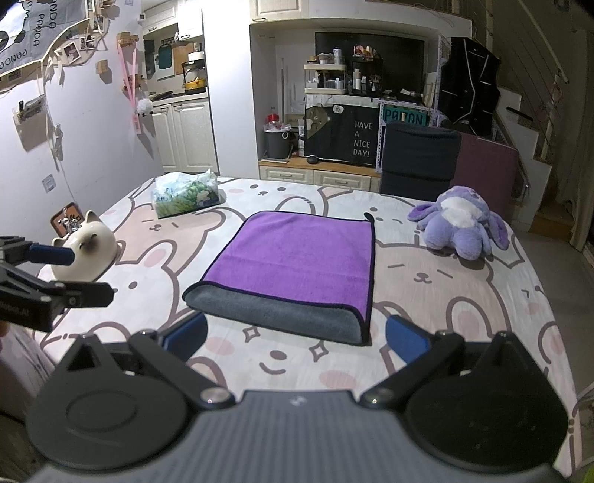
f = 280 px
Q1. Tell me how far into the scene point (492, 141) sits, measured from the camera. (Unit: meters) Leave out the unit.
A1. 1.522

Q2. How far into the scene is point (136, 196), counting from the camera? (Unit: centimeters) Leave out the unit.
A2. 79.3

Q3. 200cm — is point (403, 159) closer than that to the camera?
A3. Yes

